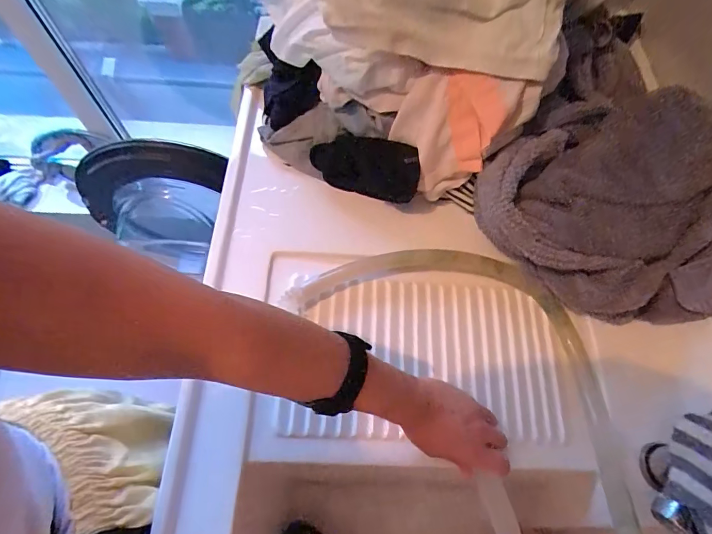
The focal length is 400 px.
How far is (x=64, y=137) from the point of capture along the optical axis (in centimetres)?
121.0

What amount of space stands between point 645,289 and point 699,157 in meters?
0.15

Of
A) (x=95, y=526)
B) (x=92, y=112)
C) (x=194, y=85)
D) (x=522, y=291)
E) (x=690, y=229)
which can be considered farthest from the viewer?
(x=194, y=85)

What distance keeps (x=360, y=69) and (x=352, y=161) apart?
0.12 m

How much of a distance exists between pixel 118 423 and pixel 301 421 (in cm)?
19.1

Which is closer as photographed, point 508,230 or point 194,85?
point 508,230

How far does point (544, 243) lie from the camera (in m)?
0.44

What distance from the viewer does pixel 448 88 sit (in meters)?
0.46

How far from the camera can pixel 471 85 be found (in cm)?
45.2

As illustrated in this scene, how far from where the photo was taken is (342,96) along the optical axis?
498 millimetres

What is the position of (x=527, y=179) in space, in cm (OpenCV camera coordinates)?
(19.2, -9.8, 44.7)

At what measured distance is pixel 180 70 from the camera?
56.19 inches

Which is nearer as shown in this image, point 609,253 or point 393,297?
point 609,253

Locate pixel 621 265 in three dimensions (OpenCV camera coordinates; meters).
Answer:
(0.302, -0.001, 0.445)

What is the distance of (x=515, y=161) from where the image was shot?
447 mm

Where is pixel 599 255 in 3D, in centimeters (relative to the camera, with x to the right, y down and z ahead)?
(27.2, -1.2, 43.9)

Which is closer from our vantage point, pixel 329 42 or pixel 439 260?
pixel 329 42

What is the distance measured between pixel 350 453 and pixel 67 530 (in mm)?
252

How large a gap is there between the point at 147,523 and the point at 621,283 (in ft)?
1.84

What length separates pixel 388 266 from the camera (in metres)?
0.50

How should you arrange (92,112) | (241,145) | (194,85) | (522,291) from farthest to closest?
(194,85) > (92,112) > (241,145) > (522,291)

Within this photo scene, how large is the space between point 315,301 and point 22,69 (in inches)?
76.88

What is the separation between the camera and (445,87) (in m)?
0.46
